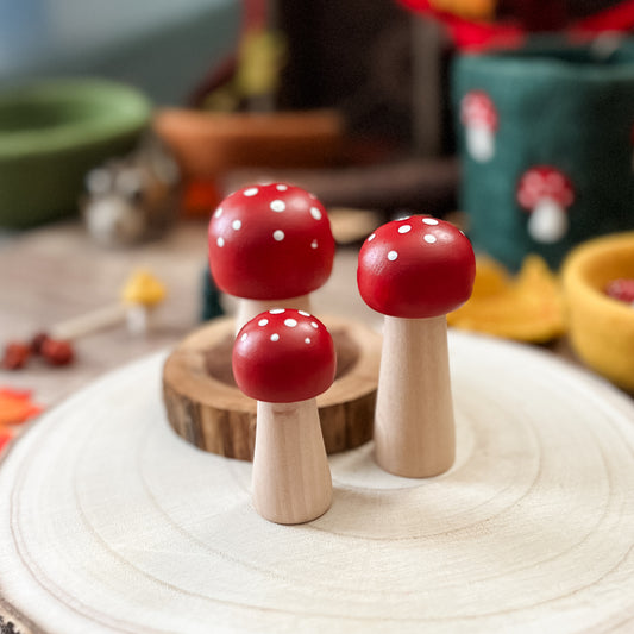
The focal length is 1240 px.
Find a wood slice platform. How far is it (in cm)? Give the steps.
Pixel: (234, 412)
Opposite edges: (163, 395), (375, 385)
Apparent span = √((375 - 163)² + (395 - 385)²) = 212 px
Physical span ≈ 8.4 cm
Depth = focal length · physical span / apparent span = 1240 · 8.4 / 212 = 49.1 cm
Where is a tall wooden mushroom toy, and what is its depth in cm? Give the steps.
Pixel: (414, 337)
Opposite edges: (414, 477), (416, 215)
Apparent span = √((416 - 414)² + (477 - 215)²) = 262 px
Physical span ≈ 9.4 cm
Depth = focal length · physical span / apparent span = 1240 · 9.4 / 262 = 44.5 cm
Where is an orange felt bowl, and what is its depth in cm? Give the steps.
Pixel: (249, 139)
Opposite edges: (163, 139), (339, 139)
Apparent span = 339 - 163 = 176 px
Physical span ≈ 13.0 cm
Depth = focal length · physical span / apparent span = 1240 · 13.0 / 176 = 91.6 cm
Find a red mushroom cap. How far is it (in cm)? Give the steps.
Pixel: (270, 243)
Opposite edges: (209, 246), (333, 239)
Apparent span = √((333 - 209)² + (246 - 239)²) = 124 px
Physical span ≈ 4.7 cm
Depth = focal length · physical span / apparent span = 1240 · 4.7 / 124 = 47.0 cm
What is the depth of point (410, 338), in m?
0.45
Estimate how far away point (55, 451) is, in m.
0.50
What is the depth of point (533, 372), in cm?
55.3
